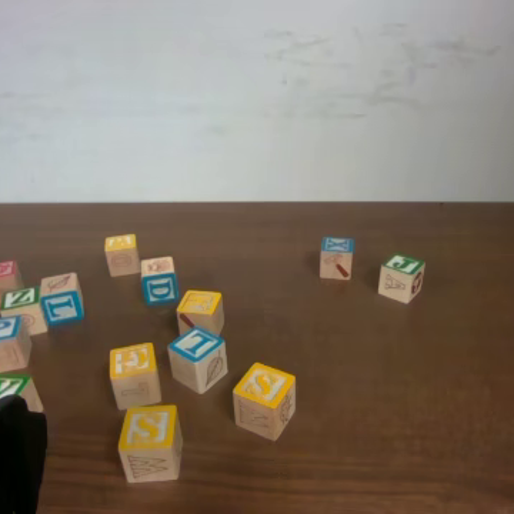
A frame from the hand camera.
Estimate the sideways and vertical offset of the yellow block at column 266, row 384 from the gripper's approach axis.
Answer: right 0.3 centimeters / down 12.6 centimeters
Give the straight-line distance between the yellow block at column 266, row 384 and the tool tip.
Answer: 20.5 centimeters
